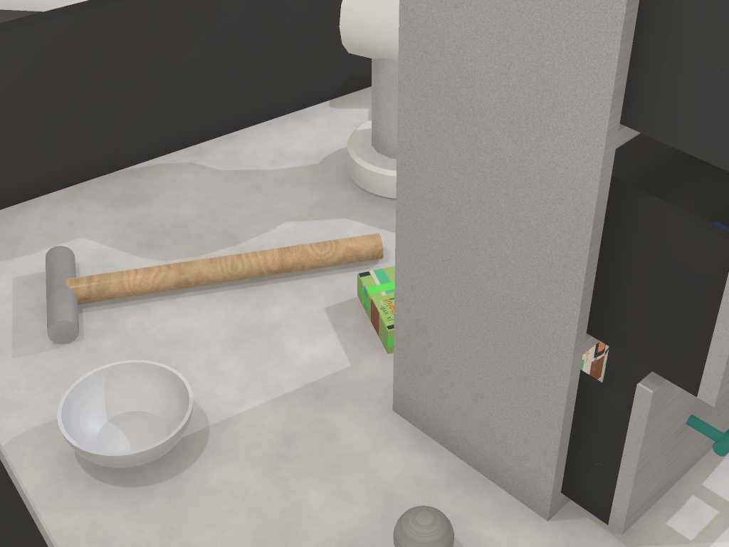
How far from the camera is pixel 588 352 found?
0.86m

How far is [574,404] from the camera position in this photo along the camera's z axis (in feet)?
2.46

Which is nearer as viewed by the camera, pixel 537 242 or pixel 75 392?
pixel 537 242

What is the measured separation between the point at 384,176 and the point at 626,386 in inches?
13.70

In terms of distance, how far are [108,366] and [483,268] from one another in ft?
1.09

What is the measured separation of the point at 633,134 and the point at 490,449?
29.2 cm

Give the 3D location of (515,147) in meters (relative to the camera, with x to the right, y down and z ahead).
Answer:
(0.091, -0.076, 0.666)

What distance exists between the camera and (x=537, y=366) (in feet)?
2.44

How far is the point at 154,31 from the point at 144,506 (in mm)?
514

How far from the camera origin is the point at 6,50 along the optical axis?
104.5 centimetres

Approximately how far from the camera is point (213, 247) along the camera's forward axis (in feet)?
3.54

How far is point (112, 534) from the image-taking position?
2.651 feet

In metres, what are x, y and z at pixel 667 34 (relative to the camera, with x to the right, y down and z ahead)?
(0.157, -0.124, 0.577)

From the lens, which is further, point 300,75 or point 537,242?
point 300,75

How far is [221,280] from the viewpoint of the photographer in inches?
40.28

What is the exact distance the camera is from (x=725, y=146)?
58.2 cm

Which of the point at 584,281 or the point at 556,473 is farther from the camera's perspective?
the point at 556,473

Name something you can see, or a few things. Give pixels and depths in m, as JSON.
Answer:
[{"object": "hammer", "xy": [185, 275], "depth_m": 1.012}]
